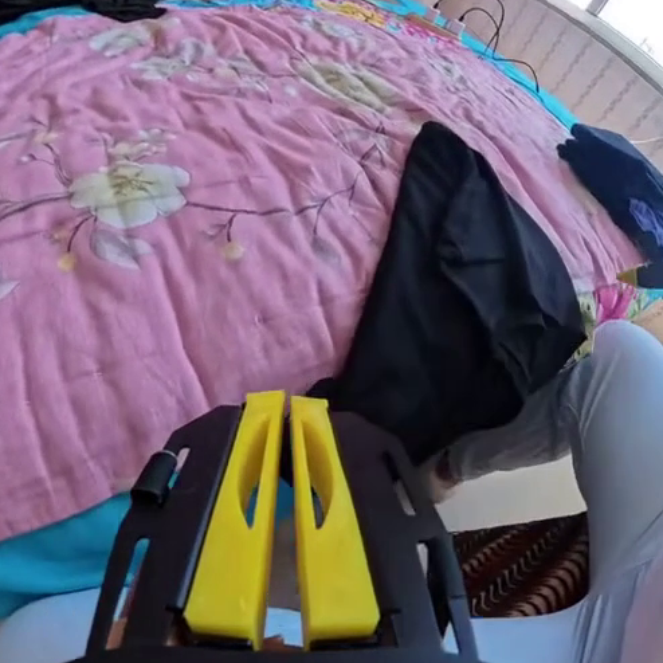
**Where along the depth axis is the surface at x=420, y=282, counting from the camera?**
30.1 centimetres.

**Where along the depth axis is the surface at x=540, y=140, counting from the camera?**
64.4 centimetres.

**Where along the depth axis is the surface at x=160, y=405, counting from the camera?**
19.3 centimetres.

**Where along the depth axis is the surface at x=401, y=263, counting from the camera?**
30.0 centimetres.

